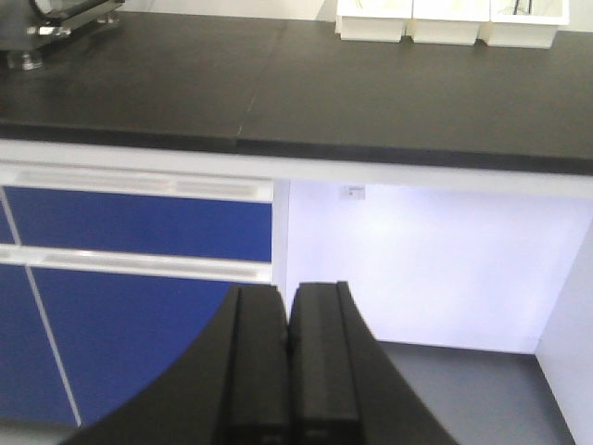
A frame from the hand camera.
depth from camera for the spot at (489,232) 1.030 m
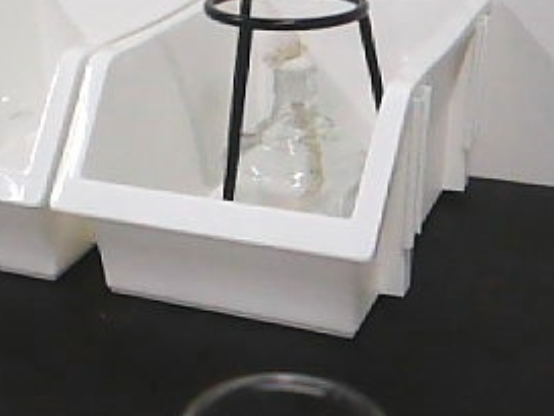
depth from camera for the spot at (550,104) 0.593 m
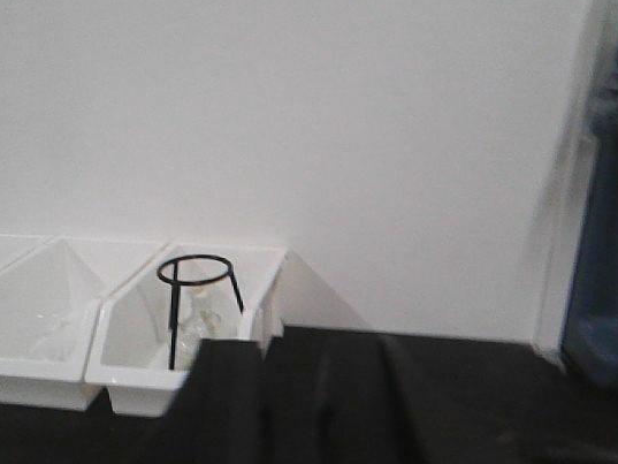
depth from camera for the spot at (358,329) 0.746 m
